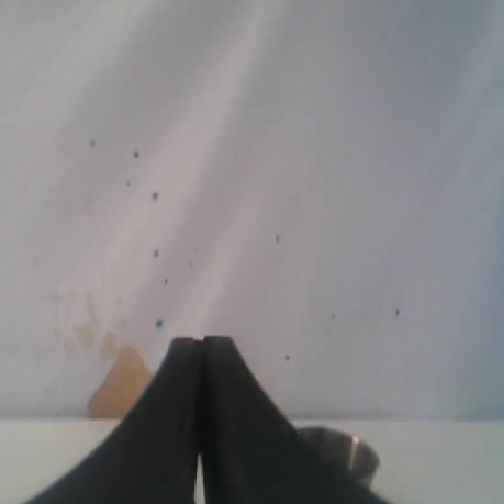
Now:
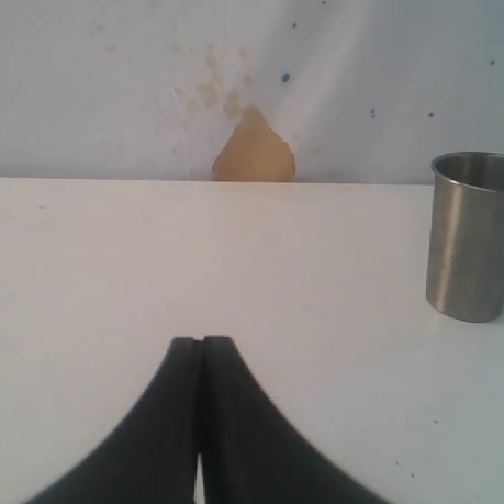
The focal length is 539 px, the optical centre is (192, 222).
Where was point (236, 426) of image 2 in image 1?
on the gripper
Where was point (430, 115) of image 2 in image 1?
[287, 358]
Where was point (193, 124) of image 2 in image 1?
[70, 363]
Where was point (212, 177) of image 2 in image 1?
[87, 413]
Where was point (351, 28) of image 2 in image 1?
[215, 284]
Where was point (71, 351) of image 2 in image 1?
out of view
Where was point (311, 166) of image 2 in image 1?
hidden
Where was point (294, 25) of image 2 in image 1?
[166, 281]
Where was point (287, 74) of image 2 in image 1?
[160, 319]
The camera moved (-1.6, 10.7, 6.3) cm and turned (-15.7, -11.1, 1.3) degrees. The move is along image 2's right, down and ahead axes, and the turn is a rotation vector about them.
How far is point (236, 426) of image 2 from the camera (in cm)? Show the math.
Same point in image 1: it moves with the camera, so can't triangulate
Depth by eye ≈ 8.0 cm
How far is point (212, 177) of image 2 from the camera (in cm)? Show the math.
Same point in image 1: (87, 413)
Lens distortion: small
Corrected for the turn = (87, 413) rotated by (15.7, 11.1, -1.3) degrees = (199, 257)
Shift in y = 257 - 177 = 80 px
Pixels from centre = 257 - 222 = 35 px
Depth = (focal length × move down - pixels from centre × move ahead) / shift = (539 × 10.7 - 35 × 6.3) / 80 = (5767.3 - 220.5) / 80 = 5546.8 / 80 = 69.3 cm
